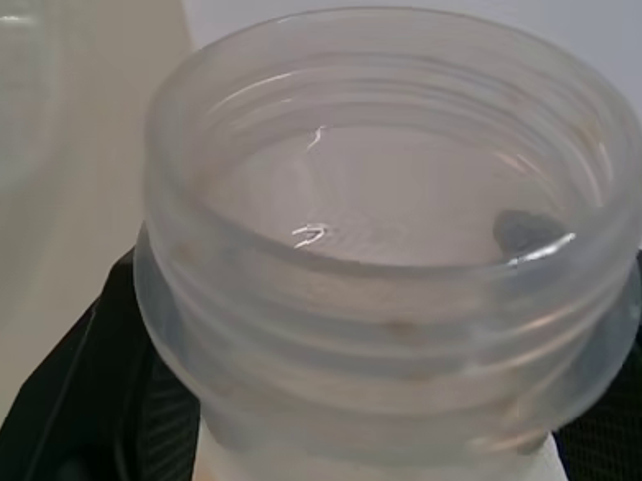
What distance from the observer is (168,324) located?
0.068 metres

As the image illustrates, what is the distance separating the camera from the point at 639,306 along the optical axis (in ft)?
0.230

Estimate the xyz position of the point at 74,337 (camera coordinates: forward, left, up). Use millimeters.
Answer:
(67, 26, -10)

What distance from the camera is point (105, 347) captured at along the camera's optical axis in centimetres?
6.6

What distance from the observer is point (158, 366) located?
6.5cm

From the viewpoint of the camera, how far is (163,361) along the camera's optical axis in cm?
6.6

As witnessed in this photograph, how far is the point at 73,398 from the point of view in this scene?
6.4 centimetres

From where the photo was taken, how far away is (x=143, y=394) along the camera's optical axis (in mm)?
64

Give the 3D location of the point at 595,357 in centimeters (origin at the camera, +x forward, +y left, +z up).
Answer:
(7.1, -2.9, -1.2)

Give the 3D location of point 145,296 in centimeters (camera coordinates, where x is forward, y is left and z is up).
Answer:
(7.0, 1.9, -0.6)

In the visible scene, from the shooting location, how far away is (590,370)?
0.071 m

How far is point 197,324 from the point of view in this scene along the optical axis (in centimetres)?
6.8
